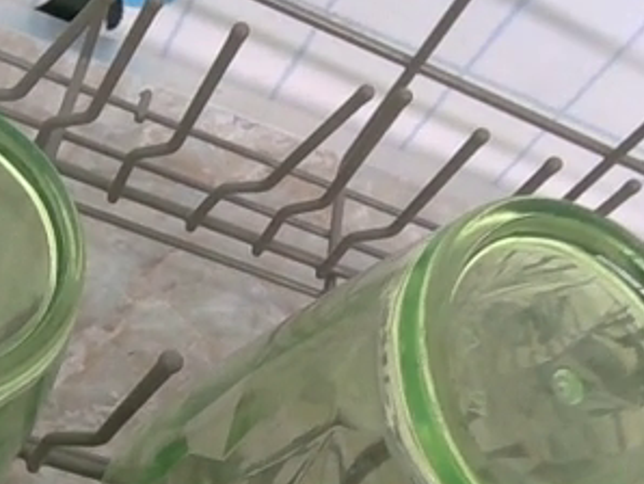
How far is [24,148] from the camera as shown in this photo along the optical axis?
0.517 ft

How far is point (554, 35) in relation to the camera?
43.3 cm

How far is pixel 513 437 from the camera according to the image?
117mm

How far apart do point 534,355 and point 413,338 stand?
0.069 ft

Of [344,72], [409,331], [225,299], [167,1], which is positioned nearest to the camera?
[409,331]

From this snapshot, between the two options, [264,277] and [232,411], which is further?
[264,277]

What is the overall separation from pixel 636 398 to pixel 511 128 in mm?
356

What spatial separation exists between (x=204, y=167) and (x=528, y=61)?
0.178m

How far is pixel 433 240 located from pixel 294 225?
0.237 m

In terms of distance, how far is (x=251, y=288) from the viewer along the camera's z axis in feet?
1.133

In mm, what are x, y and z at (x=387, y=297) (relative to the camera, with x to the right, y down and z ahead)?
(9, 8, 123)

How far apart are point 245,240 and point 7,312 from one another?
0.212 metres

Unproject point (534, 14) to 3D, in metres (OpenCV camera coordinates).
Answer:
(0.099, -0.106, 0.424)

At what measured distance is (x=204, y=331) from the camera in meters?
0.322

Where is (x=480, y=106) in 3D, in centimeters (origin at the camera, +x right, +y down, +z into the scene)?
(8.2, -6.9, 46.4)

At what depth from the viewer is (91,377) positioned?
287 millimetres

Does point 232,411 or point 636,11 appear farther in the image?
point 636,11

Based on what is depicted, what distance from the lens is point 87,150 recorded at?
0.335 meters

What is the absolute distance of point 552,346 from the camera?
129 mm

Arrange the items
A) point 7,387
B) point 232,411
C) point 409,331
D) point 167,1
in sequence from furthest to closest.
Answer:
point 167,1
point 232,411
point 7,387
point 409,331

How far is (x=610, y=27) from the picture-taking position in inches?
16.88

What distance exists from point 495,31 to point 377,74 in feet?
0.198

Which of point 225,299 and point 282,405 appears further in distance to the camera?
point 225,299
